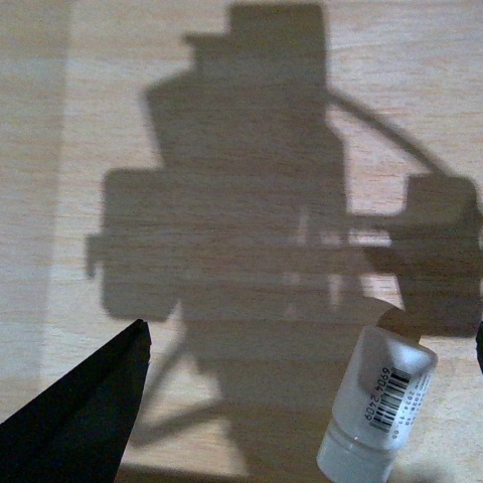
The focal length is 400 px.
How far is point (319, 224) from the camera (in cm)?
15.2
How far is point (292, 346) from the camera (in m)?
0.16
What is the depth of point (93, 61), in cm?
16.5
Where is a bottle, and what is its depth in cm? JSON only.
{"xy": [378, 404], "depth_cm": 11.9}
